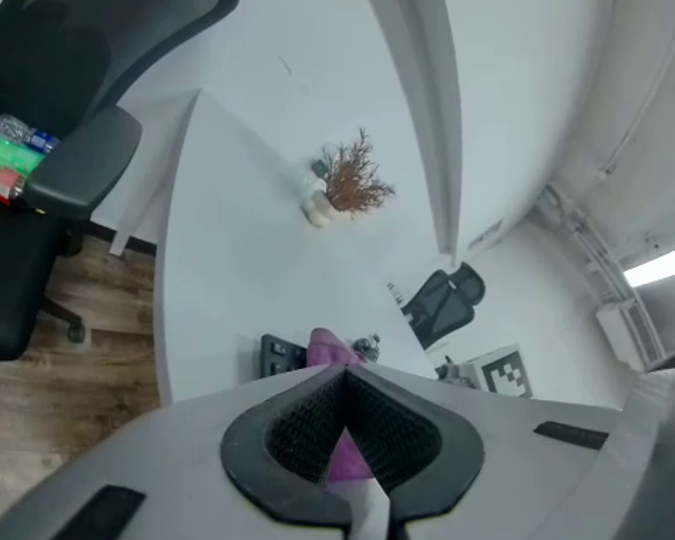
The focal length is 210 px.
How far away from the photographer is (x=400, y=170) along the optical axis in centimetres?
107.8

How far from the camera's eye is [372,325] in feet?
1.740

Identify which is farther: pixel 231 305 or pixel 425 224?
pixel 425 224

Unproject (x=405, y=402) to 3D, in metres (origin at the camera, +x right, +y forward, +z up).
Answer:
(0.025, 0.072, -0.050)

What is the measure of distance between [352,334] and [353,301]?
0.128 meters

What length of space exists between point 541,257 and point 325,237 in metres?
3.515

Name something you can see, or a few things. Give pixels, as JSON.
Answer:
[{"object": "strip light", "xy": [670, 258]}]

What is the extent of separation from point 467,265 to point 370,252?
2.444 ft

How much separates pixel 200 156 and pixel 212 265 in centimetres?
21.9

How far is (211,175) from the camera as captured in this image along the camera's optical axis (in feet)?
0.960

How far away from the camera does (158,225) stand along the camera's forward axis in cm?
74.2

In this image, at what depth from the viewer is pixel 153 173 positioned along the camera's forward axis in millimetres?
566

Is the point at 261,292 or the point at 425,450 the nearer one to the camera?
the point at 425,450

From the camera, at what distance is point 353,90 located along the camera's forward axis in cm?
62.7

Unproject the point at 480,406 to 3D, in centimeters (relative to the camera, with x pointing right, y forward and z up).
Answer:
(5.1, 6.3, -5.0)

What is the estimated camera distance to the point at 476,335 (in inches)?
107.30

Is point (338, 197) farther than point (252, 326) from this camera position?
Yes

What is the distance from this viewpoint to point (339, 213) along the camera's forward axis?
0.620 m
